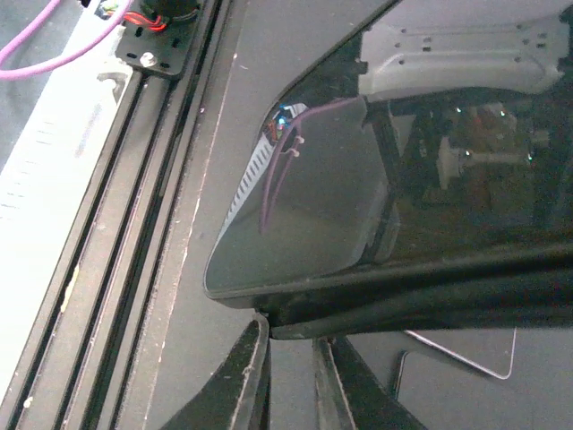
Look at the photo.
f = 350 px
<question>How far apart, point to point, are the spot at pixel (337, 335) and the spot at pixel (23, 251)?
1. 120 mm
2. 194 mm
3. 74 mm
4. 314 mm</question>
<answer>4.</answer>
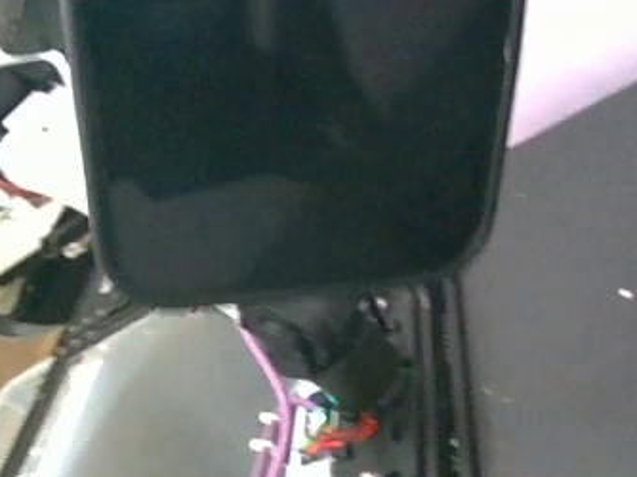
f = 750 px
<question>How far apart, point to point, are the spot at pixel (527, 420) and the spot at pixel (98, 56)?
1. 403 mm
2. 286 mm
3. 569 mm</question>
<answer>1.</answer>
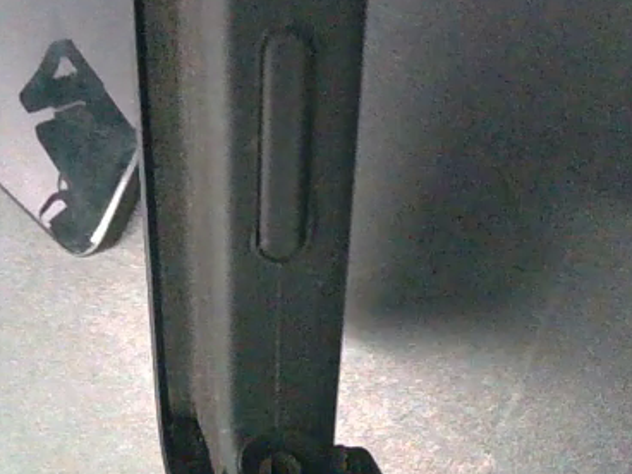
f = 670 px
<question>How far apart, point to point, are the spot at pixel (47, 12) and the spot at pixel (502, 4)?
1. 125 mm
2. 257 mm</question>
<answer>1.</answer>
